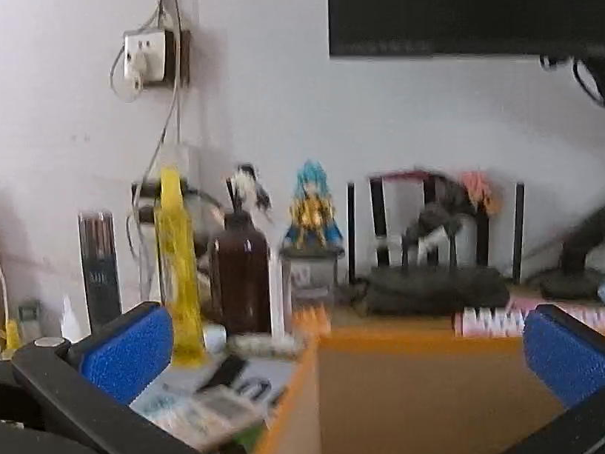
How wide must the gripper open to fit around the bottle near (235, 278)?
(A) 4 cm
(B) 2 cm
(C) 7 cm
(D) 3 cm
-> (C) 7 cm
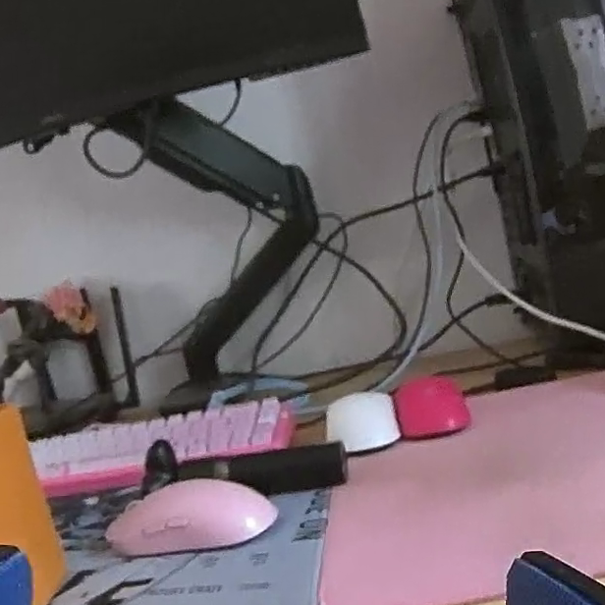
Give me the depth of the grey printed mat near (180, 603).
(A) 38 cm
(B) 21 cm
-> (A) 38 cm
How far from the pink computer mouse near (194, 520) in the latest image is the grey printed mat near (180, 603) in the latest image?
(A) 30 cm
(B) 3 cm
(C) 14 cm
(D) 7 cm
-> (D) 7 cm
